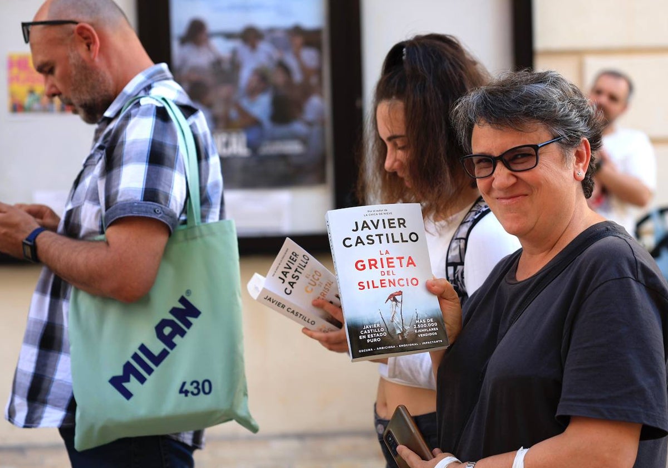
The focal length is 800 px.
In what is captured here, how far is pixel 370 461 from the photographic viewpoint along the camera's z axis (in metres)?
4.48

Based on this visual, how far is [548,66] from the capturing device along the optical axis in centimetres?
480

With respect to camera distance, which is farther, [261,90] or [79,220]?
[261,90]

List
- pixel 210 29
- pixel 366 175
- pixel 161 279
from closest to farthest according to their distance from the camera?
1. pixel 161 279
2. pixel 366 175
3. pixel 210 29

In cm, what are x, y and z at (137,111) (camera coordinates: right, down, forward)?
(-55, -34, 224)

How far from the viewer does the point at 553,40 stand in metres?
4.79

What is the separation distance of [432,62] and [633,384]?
1123mm

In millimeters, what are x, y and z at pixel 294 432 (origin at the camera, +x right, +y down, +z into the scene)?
(-238, 1185, 4805)

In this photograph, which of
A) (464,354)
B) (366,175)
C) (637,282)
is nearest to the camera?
(637,282)

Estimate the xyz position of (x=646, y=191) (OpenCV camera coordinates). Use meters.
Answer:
(1.73, -0.23, 4.46)

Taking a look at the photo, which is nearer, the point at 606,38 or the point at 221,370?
the point at 221,370

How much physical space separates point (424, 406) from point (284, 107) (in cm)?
289

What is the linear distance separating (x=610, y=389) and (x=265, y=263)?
3475mm

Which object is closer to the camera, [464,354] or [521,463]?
[521,463]

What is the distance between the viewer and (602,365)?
138 cm

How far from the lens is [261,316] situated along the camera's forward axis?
474cm

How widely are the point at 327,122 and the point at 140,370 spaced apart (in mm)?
2840

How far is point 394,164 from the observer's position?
7.27ft

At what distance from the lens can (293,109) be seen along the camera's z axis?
4.71 m

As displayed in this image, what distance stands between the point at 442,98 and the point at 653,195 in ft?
10.6

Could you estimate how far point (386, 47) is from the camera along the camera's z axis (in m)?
4.70

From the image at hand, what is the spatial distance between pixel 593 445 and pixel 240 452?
11.5 ft

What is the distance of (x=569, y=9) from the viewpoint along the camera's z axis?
15.6 ft
